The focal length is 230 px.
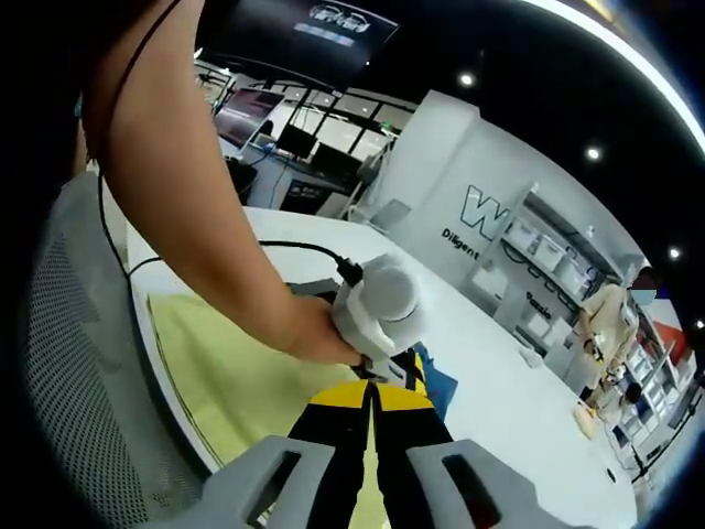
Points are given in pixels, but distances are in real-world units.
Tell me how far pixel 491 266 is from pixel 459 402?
212.2 cm

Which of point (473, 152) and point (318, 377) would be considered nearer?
point (318, 377)

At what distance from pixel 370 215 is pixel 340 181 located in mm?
686

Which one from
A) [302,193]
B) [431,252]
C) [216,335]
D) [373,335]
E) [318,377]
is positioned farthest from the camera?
[431,252]

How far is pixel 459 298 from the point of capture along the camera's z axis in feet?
3.358

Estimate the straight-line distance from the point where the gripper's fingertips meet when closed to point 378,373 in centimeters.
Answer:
7.8

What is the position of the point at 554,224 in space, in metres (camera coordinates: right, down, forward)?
(2.048, -0.554, 1.858)

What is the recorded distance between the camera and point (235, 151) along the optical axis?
0.531 m

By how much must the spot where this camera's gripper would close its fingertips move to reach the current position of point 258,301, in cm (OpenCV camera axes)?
(-8.6, -3.7, 2.3)

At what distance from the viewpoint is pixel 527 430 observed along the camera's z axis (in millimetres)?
363

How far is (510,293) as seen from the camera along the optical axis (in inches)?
63.06

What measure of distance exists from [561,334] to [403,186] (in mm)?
2401

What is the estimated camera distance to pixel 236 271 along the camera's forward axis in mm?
138

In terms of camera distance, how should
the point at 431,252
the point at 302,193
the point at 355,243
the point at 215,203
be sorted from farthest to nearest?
the point at 431,252
the point at 302,193
the point at 355,243
the point at 215,203

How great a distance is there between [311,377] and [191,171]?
0.258 metres

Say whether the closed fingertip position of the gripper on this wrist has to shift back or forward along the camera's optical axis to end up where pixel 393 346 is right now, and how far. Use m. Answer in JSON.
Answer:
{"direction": "forward", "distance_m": 0.046}

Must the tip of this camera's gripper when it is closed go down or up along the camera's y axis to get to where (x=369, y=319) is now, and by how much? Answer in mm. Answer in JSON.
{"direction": "up", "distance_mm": 24}

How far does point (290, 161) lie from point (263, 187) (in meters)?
0.472

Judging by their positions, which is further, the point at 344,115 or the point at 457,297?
the point at 344,115

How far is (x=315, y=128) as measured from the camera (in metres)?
3.796

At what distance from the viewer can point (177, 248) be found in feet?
0.377

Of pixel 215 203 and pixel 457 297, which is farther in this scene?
pixel 457 297

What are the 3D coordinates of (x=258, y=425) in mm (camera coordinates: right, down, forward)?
(-105, 148, 175)

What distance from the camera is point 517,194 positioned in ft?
7.231

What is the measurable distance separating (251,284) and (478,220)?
2795 mm

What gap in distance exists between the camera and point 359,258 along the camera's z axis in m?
0.759

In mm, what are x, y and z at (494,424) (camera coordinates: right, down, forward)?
(259, 300, 343)
